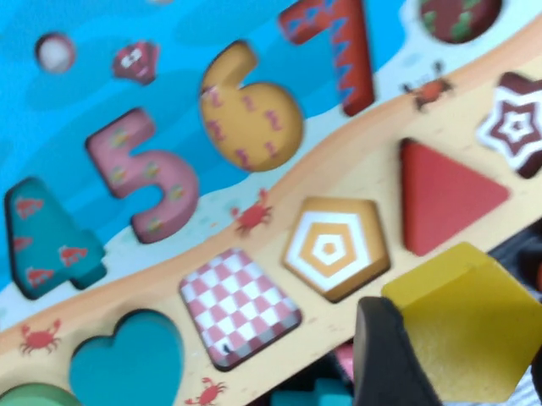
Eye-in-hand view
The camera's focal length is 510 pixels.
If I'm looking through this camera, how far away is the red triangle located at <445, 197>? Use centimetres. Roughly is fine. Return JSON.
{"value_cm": 18}
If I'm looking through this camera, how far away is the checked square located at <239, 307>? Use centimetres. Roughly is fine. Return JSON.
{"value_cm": 18}
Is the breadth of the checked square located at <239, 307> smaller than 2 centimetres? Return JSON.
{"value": false}
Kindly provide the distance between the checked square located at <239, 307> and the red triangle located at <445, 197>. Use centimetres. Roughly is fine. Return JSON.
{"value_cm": 8}
